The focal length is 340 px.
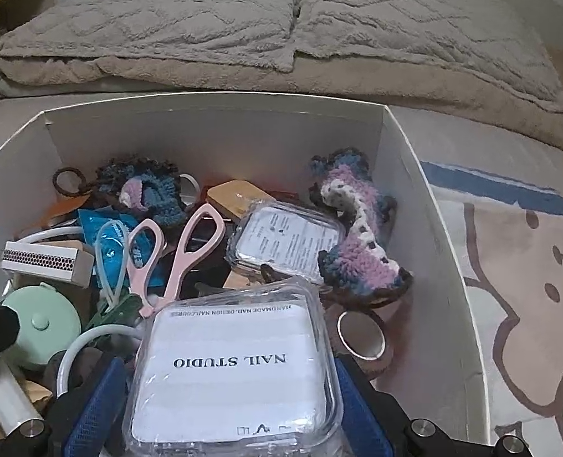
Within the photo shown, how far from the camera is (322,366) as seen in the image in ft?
0.355

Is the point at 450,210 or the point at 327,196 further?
the point at 450,210

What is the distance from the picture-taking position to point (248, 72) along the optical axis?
59.3 cm

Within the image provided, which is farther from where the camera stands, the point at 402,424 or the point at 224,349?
the point at 224,349

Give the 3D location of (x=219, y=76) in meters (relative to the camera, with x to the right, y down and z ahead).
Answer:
(-0.106, -0.290, 0.595)

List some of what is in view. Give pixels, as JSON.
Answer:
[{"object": "clear nail case", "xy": [233, 370]}]

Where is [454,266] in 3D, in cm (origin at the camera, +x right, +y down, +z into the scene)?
(7.3, 1.4, 13.0)

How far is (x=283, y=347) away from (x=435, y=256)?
0.085 meters

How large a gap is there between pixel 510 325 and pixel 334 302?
0.183 m

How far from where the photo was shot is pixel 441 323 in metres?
0.131

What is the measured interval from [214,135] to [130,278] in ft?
0.472

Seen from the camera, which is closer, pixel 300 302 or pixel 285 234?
pixel 300 302

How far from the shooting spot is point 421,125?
21.63 inches

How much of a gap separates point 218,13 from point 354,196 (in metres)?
0.576

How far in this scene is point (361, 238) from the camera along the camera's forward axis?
7.33 inches

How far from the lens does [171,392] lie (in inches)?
3.93

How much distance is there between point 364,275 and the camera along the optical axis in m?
0.170

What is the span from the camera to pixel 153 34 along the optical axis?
0.581 meters
